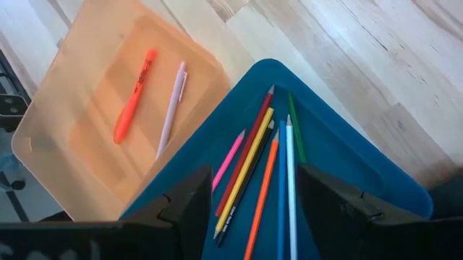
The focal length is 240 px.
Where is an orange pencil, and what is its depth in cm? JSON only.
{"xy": [273, 148], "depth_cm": 26.6}
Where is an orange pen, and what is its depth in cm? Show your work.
Position in the image: (123, 125)
Endpoints: (116, 143), (151, 48)
Apparent size = √((151 − 116)² + (143 − 48)²) = 101 px
True size ≈ 14.3 cm
Distance from the camera = focal length × true size ÷ apparent size = 240 × 14.3 ÷ 101 = 34.0 cm
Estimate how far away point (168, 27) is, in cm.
30.9
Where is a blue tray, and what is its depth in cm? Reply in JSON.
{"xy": [343, 154], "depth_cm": 25.3}
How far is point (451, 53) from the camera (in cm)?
22.5
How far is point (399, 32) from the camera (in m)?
0.237
